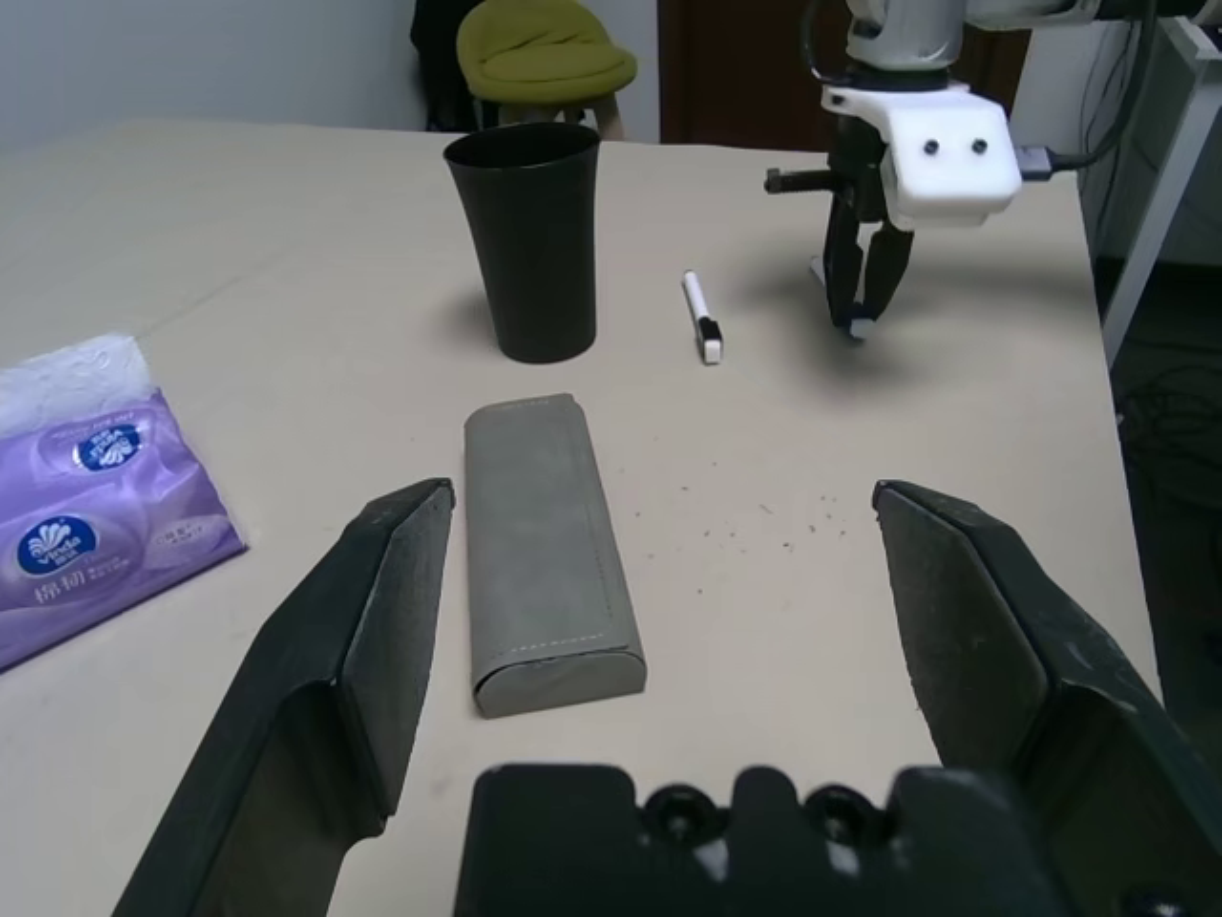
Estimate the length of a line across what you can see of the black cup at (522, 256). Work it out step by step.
Real size ≈ 12.9 cm
Opposite edges: (522, 125), (522, 362)
Apparent size = 362 − 125 = 237 px
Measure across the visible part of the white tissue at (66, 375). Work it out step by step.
Real size ≈ 2.7 cm
Opposite edges: (58, 349), (80, 417)
Apparent size = √((80 − 58)² + (417 − 349)²) = 71 px
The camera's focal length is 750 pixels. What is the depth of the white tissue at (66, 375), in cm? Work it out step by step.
Distance from the camera = focal length × real size ÷ apparent size = 750 × 2.7 ÷ 71 = 28.5 cm
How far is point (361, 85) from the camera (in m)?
1.877
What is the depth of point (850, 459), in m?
0.345
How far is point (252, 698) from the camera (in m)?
0.076
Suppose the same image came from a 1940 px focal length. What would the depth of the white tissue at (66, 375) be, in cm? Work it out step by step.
Distance from the camera = focal length × real size ÷ apparent size = 1940 × 2.7 ÷ 71 = 73.8 cm
